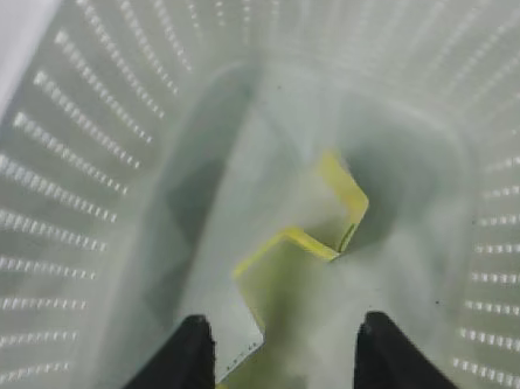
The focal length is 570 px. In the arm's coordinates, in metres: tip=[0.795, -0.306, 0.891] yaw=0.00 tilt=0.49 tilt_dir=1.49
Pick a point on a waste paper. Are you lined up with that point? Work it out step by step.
Waste paper: at (290, 299)
Where the gripper would land: (265, 293)
Error right in the image ≈ 0.009 m
Error up in the image ≈ -0.003 m
Image right, in the arm's axes = (cos(yaw), sin(yaw)) = (cos(0.00), sin(0.00)) = (1.000, 0.000)
Image up, in the arm's axes = (-sin(yaw), cos(yaw)) = (0.000, 1.000)
Move = error right * image right + error up * image up = 0.009 * (1.000, 0.000) + (-0.003) * (0.000, 1.000) = (0.009, -0.003) m
New position = tip + move = (0.795, -0.306) + (0.009, -0.003) = (0.804, -0.309) m
Distance to move = sqrt(0.009^2 + (-0.003)^2) = 0.009 m
Lined up (within 0.02 m)? 0.009 < 0.02, so yes
